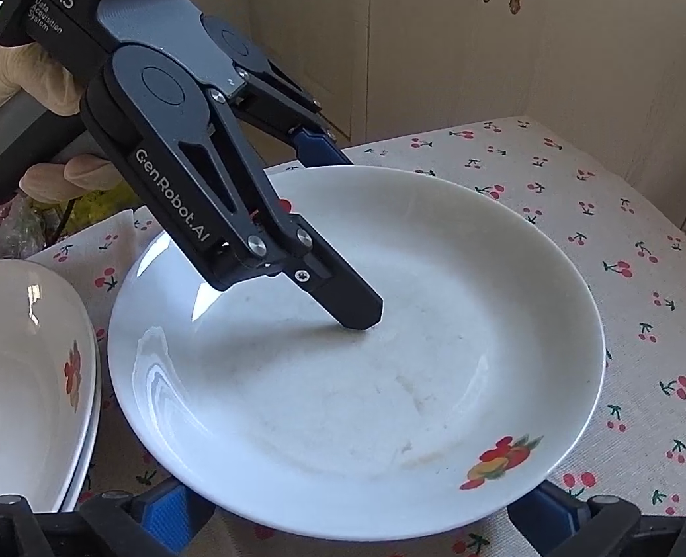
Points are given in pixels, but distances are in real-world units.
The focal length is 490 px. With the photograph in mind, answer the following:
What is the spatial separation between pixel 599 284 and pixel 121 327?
0.703 ft

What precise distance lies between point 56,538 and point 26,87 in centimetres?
16.6

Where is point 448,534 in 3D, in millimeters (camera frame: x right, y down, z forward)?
(35, 83, 144)

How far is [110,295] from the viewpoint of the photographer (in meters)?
0.230

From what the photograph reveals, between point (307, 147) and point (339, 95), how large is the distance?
40.84 inches

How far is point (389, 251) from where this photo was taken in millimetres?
202

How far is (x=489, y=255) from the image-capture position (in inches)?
7.41

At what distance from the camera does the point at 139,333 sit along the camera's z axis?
0.465 ft

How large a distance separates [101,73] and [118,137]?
22mm

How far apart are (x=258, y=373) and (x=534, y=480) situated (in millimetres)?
93

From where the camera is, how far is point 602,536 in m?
0.066

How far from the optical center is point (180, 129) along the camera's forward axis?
13.6 cm

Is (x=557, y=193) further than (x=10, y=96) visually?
Yes

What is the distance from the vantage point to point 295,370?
0.161m

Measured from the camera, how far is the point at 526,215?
0.262m

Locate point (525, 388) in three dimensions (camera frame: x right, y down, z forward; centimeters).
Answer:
(5.9, 3.4, 14.9)

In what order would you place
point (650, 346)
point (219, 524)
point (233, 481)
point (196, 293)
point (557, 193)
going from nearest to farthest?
point (233, 481) < point (219, 524) < point (196, 293) < point (650, 346) < point (557, 193)

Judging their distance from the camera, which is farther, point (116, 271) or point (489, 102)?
point (489, 102)

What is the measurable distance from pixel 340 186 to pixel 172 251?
0.250 feet

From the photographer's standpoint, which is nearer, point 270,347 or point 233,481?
point 233,481

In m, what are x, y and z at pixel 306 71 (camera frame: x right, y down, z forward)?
(-0.105, -0.591, 1.313)

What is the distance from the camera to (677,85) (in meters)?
0.414

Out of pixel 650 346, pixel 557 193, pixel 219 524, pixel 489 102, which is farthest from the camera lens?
pixel 489 102
